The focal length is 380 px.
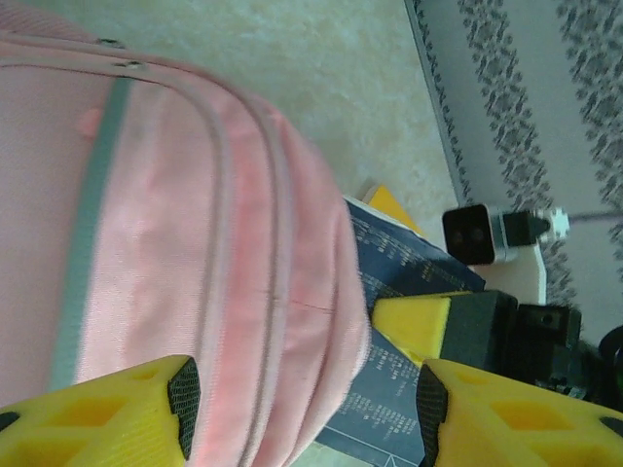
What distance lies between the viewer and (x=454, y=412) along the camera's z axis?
74 mm

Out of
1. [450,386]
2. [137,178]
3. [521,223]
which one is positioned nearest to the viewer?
[450,386]

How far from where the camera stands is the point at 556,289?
63.5cm

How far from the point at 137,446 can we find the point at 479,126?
2.422 feet

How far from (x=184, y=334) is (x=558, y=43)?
657mm

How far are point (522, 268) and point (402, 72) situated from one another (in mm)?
468

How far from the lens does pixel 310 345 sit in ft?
0.57

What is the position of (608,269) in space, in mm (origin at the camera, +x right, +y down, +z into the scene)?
(452, 53, 567)

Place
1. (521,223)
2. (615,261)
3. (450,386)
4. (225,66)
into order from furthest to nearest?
(615,261)
(225,66)
(521,223)
(450,386)

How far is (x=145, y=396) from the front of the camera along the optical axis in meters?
0.07

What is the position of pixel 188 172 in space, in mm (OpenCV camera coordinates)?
(-54, -28, 174)

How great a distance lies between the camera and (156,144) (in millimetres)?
176

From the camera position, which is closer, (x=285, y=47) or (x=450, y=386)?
(x=450, y=386)

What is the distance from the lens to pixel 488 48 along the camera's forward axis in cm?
63.6

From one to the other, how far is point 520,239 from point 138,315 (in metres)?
0.22

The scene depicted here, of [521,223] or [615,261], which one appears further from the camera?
[615,261]

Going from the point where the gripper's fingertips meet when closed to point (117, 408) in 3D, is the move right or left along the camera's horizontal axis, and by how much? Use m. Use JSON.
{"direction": "left", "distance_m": 0.037}

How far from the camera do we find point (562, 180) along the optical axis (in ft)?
1.94

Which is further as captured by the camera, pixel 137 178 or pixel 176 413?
pixel 137 178

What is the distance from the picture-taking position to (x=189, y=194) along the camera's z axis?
0.17m

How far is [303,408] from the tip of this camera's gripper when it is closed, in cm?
9.1

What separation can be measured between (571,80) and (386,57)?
27.0 centimetres

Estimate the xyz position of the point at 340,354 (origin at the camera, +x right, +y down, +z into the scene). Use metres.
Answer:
(0.015, 0.055, 0.172)

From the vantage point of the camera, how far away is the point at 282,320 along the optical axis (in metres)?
0.17

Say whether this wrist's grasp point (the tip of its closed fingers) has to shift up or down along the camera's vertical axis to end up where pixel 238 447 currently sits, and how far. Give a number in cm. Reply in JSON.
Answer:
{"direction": "down", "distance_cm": 5.8}

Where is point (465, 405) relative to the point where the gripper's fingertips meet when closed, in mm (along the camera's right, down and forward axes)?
(27, -3, -24)

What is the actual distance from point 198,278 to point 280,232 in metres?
0.04
